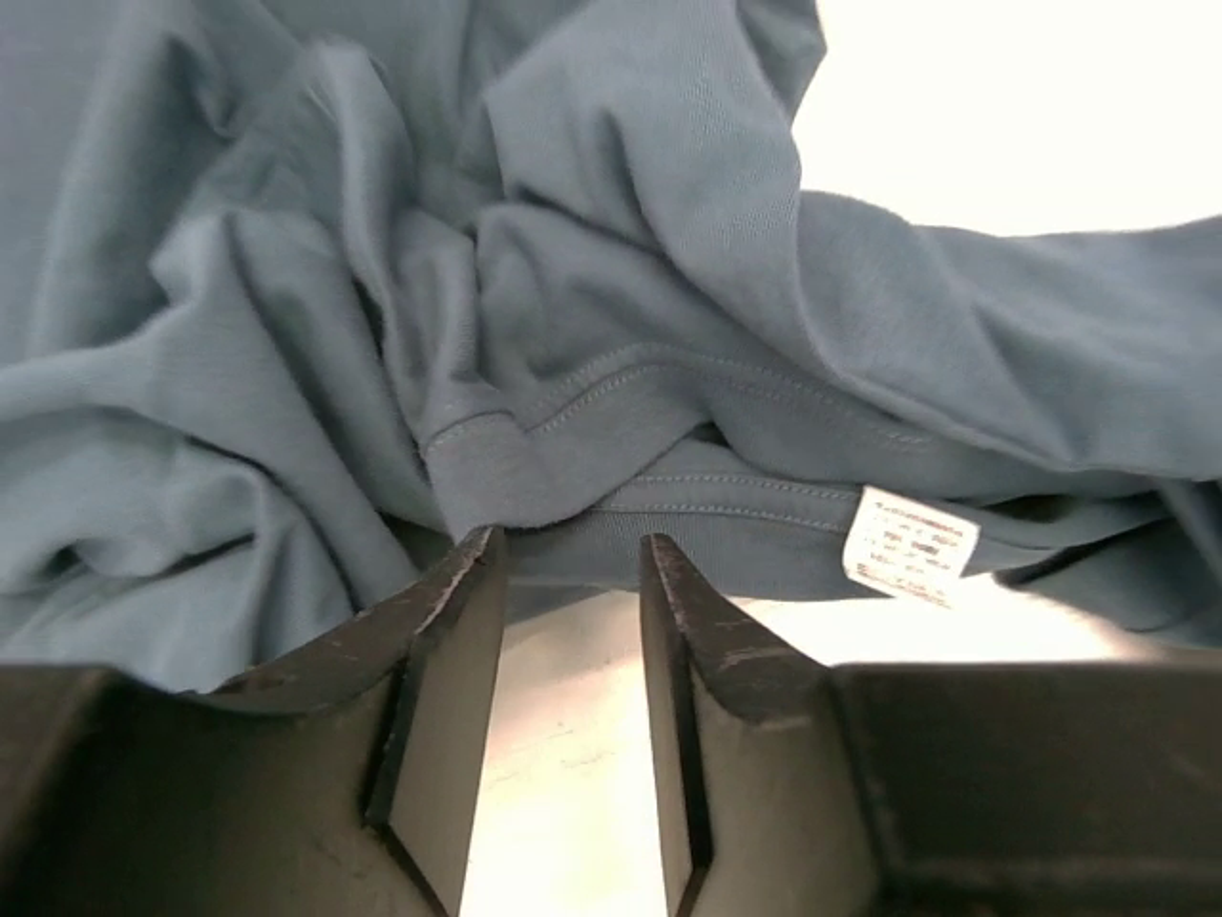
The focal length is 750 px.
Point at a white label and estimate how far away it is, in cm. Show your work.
Position in the image: (909, 549)
Opposite edges: (850, 531), (962, 568)
Apparent size = √((962 − 850)² + (568 − 531)²) = 118 px
True size ≈ 2.7 cm
Distance from the camera = focal length × true size ÷ apparent size = 750 × 2.7 ÷ 118 = 17.2 cm
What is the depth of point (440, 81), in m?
0.198
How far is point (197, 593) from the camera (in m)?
0.154
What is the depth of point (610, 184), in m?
0.162
